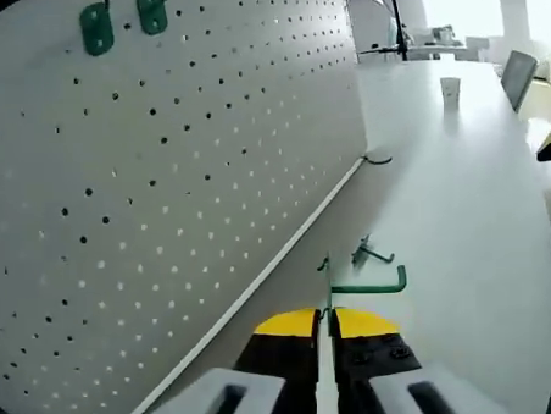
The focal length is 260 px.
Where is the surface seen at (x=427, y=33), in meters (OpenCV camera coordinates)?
(2.116, -2.540, 2.648)

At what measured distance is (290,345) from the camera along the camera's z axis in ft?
0.252

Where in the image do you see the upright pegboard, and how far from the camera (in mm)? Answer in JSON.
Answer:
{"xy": [171, 170], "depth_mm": 208}

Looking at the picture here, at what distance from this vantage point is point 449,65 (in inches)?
44.27

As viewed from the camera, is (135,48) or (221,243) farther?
(221,243)

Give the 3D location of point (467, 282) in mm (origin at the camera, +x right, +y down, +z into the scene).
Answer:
(201, 88, 213)

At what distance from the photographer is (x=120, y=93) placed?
0.157 meters

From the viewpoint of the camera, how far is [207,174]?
0.238m

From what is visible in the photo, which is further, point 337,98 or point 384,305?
point 337,98

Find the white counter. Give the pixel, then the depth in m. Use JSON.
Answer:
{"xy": [463, 194], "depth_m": 0.315}

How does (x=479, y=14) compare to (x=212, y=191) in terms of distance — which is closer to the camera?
(x=212, y=191)

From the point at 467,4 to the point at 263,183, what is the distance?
5.631 meters

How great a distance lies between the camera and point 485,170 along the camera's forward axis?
1.103 ft

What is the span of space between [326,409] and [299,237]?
23.4cm

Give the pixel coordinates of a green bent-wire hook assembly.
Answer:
[365,288]

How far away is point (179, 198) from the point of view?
220 mm

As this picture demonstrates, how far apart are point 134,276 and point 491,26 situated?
5771 mm

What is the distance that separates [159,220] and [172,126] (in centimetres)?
7.9

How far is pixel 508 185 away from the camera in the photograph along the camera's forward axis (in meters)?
0.287

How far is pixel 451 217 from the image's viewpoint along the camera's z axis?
29.2 centimetres
